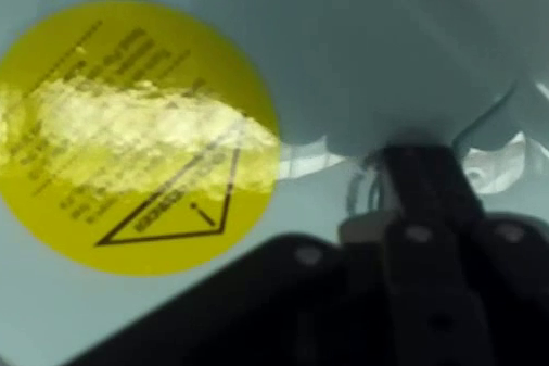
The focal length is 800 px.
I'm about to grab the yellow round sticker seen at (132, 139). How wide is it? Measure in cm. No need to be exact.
6cm.

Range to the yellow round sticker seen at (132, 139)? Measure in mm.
172mm.

